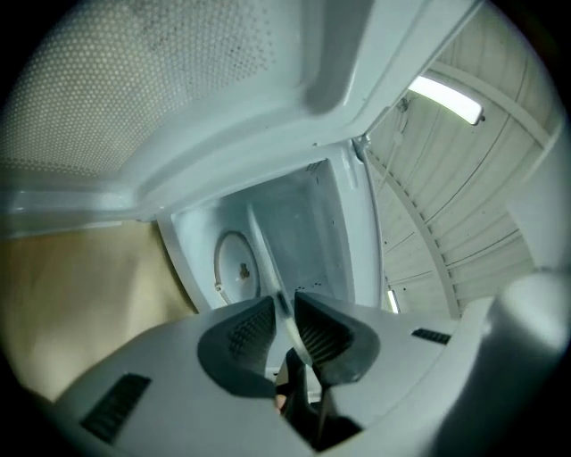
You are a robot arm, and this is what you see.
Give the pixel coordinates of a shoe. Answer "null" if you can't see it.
null

